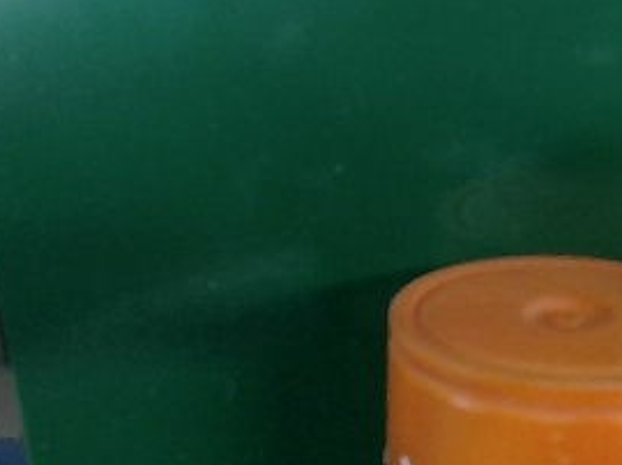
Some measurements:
Camera distance of the point at x=593, y=235? [cm] No need to be exact. Spell it out. Answer: fifteen centimetres
Say the depth of the point at x=254, y=275. [cm] No need to be exact. Spell it out. Answer: seventeen centimetres
Quick one: the point at x=535, y=371 or the point at x=607, y=242, which is farther out from the camera? Answer: the point at x=607, y=242
For the point at x=535, y=222 and the point at x=595, y=351, whose distance to the camera is larger? Answer: the point at x=535, y=222
how far away is the point at x=595, y=351 from the point at x=254, y=275
[cm] No need to be exact. Spell it out. Answer: six centimetres
What's the range from the camera to the point at x=256, y=385? [cm] No need to be exact. Spell it out. Answer: seventeen centimetres
